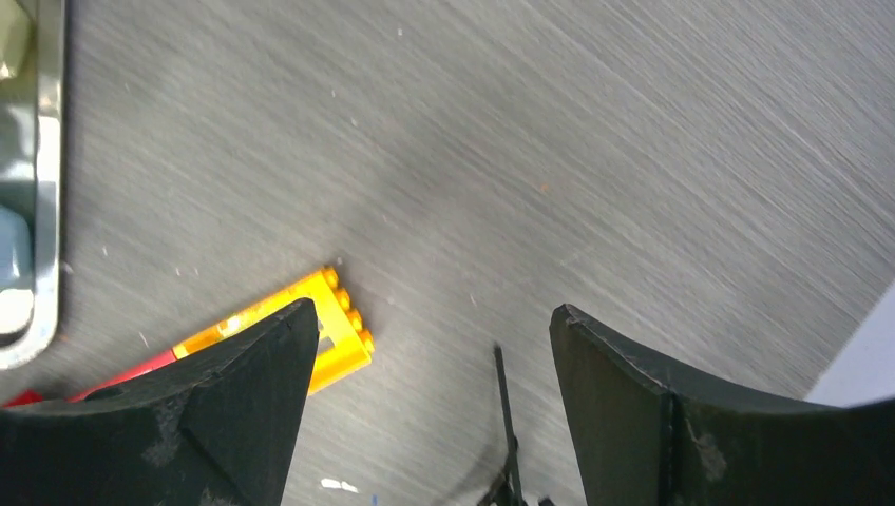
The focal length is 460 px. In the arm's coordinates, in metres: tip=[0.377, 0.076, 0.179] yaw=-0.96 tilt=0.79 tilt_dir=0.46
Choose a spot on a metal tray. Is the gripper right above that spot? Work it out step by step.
Metal tray: pixel (32, 95)
Spot straight below the gripper: (399, 261)
Error right in the picture ~ -0.214 m
Error up in the picture ~ 0.102 m
Picture right, in the arm's axes = (cos(yaw), sin(yaw)) = (cos(-0.96), sin(-0.96)) = (0.574, -0.819)
Picture up, in the arm's axes = (-sin(yaw), cos(yaw)) = (0.819, 0.574)
Move = error right * picture right + error up * picture up = -0.214 * (0.574, -0.819) + 0.102 * (0.819, 0.574) = (-0.039, 0.234) m
Goal = tip + move = (0.377, 0.076) + (-0.039, 0.234) = (0.338, 0.310) m
Length of the move = sqrt((-0.039)**2 + 0.234**2) = 0.237 m
Lined up (within 0.02 m)? 0.237 >= 0.02, so no
